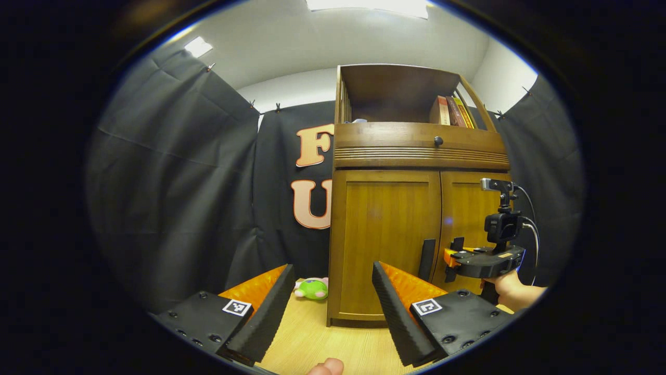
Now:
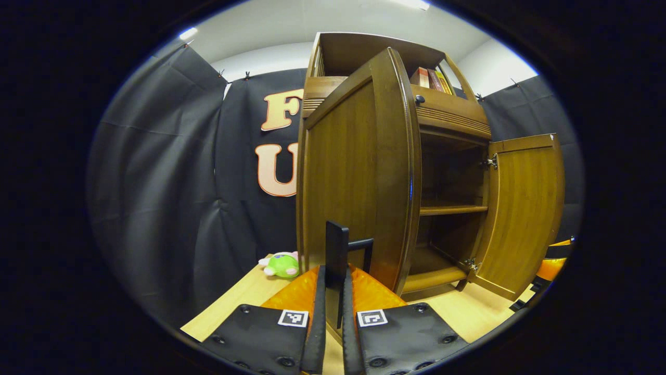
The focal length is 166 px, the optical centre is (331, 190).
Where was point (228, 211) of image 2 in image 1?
[264, 238]
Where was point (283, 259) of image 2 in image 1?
[314, 283]
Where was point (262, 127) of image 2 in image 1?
[297, 163]
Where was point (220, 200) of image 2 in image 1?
[257, 228]
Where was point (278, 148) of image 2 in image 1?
[312, 184]
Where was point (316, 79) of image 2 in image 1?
[344, 126]
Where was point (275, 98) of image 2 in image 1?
[307, 133]
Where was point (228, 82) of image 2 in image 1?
[260, 113]
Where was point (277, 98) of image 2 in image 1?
[309, 133]
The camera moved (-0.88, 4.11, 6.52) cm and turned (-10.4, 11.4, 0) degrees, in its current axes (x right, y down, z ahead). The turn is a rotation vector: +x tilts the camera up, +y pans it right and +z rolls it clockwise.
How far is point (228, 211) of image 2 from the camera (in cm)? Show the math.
Match in image 1: (264, 238)
Lens distortion: too large to triangulate
Depth by eye ≈ 86.0 cm
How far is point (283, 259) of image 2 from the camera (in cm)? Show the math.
Match in image 1: (314, 283)
Lens distortion: too large to triangulate
Depth by eye ≈ 56.5 cm
